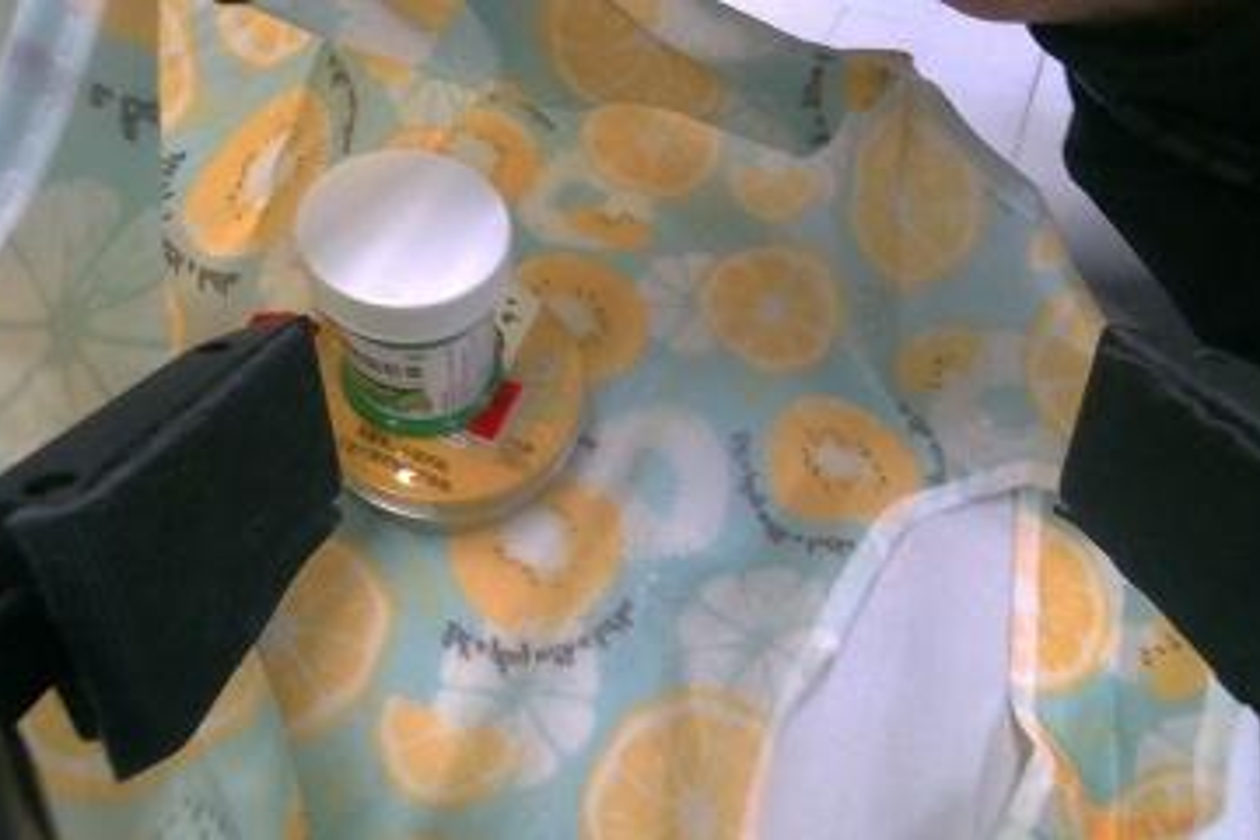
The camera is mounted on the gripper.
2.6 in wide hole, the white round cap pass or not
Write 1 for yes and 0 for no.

1

